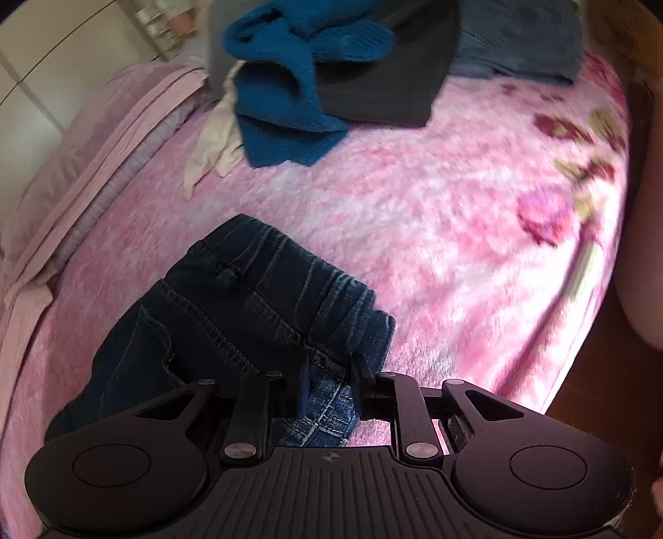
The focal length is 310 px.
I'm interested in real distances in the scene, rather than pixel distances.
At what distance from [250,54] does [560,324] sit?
33.0 cm

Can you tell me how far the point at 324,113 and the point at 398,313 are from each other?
22.1 cm

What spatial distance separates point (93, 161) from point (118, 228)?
224mm

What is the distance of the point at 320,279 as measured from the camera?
172 millimetres

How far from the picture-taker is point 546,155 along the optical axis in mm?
198

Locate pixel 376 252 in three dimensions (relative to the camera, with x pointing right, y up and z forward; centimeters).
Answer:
(3.5, 2.8, 22.6)

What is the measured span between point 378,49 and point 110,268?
51.7cm

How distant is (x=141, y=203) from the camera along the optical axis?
0.51 m

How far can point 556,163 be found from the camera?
19.0cm

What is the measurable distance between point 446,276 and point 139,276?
38.5 centimetres

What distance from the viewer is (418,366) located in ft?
0.57

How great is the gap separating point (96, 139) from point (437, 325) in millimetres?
808

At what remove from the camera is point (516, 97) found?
9.66 inches

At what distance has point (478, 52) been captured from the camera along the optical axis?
0.26 m

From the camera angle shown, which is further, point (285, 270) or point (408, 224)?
point (408, 224)

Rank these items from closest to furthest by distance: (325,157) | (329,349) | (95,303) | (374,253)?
(329,349)
(374,253)
(325,157)
(95,303)

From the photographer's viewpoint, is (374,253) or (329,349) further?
(374,253)

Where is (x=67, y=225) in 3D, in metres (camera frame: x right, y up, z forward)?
(-0.617, 0.154, 0.527)

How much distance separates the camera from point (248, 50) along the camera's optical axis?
0.22m

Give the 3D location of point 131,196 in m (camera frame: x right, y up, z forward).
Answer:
(-0.438, 0.209, 0.566)

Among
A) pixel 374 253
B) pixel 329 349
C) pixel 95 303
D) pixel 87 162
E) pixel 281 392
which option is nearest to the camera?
pixel 281 392

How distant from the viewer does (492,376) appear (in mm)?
154

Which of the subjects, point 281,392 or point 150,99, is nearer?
point 281,392
